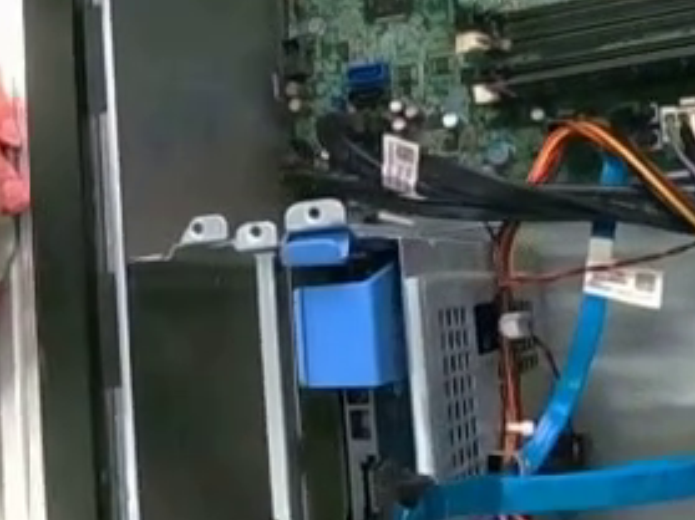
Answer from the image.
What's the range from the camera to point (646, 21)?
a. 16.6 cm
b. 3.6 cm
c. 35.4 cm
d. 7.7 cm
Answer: c
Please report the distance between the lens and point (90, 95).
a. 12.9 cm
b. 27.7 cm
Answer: b
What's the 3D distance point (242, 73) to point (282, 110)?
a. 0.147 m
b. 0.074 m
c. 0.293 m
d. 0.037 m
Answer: d
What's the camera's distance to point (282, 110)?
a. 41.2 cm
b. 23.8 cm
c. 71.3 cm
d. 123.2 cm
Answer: a
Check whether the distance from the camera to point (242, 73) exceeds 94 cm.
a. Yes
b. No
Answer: b
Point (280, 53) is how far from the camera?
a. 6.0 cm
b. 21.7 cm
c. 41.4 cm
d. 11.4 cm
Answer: c
